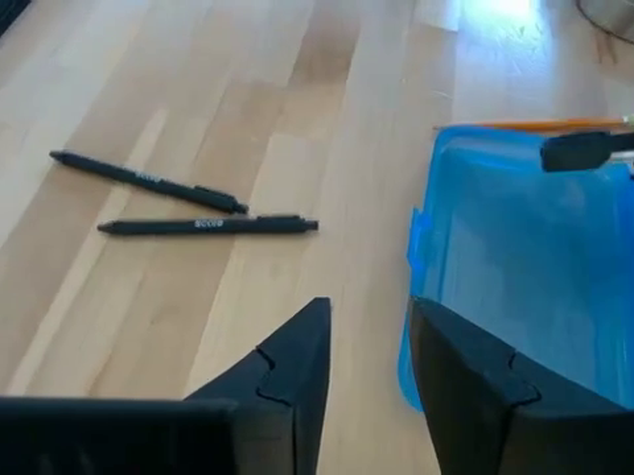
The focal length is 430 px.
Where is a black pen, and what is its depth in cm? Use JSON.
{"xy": [201, 195], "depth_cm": 29.7}
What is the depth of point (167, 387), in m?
0.242
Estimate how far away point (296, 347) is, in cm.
7.5
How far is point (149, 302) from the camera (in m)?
0.264
